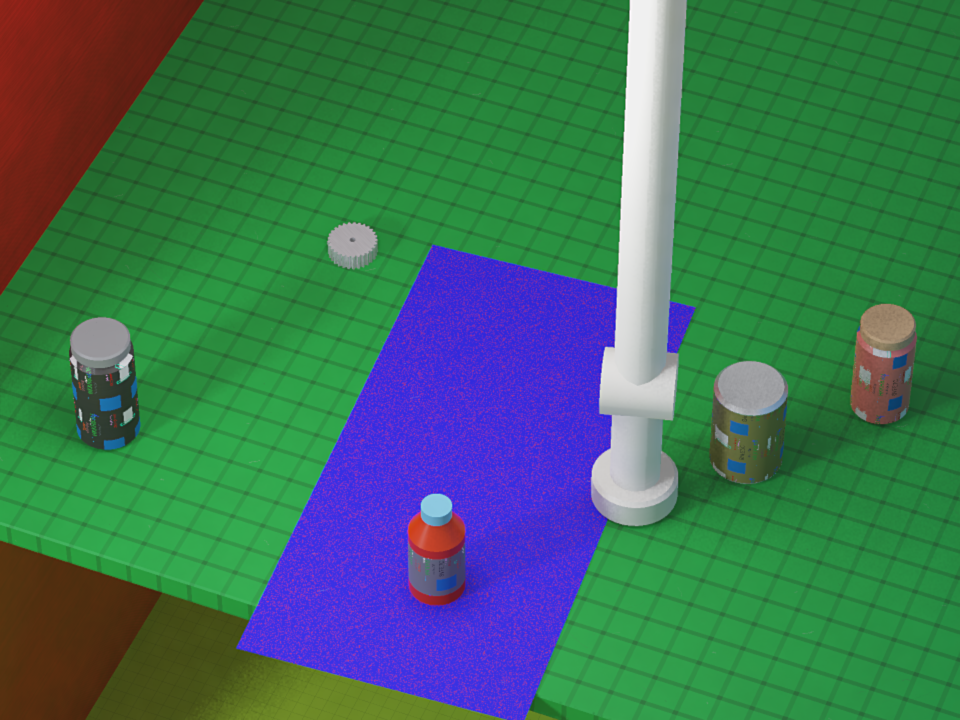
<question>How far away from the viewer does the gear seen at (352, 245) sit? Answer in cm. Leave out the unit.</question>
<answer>424</answer>
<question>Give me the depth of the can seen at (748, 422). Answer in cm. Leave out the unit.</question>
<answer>396</answer>
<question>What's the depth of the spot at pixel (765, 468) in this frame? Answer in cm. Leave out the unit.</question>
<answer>401</answer>
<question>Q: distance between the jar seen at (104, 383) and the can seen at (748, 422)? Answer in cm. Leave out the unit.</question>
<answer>64</answer>
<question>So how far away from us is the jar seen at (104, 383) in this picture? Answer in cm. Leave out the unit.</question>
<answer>398</answer>
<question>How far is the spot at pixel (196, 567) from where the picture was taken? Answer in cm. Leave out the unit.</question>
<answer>395</answer>
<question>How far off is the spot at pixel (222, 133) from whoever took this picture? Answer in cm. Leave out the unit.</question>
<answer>438</answer>
